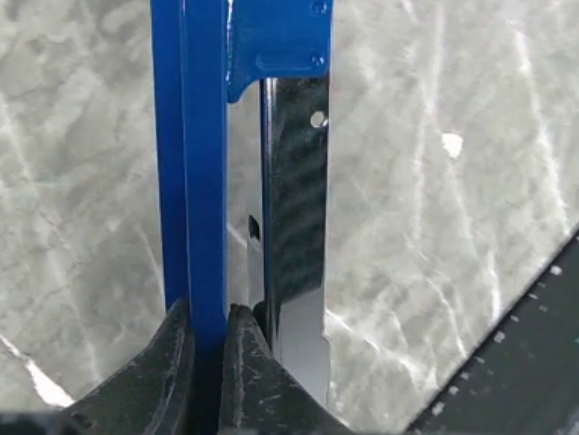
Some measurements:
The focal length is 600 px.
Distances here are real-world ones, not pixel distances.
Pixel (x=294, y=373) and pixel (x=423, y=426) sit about 12.9 cm from each other.
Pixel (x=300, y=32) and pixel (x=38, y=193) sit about 11.4 cm from each other.
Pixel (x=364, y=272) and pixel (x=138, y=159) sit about 9.6 cm from each other.
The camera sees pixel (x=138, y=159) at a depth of 19.7 cm.
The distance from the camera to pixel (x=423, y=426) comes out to 24.5 cm.
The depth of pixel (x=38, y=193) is 18.4 cm.
